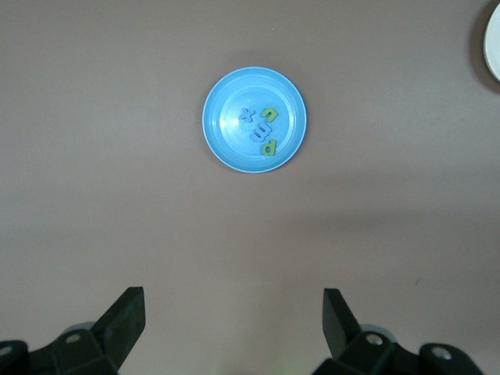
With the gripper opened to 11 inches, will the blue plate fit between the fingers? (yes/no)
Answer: Yes.
